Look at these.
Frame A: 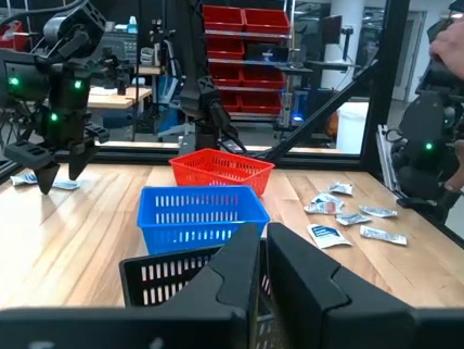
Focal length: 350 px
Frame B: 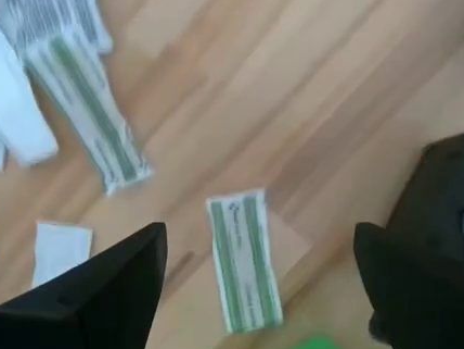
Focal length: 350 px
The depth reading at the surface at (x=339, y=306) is 21.5cm.
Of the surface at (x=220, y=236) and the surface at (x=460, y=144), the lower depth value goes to the surface at (x=460, y=144).
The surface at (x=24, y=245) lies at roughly 20.1cm from the camera.
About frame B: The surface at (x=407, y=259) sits 8.0cm from the camera.
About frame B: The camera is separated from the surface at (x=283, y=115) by 19.6cm.
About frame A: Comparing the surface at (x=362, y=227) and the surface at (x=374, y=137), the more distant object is the surface at (x=374, y=137).
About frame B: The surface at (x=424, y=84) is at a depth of 19.6cm.
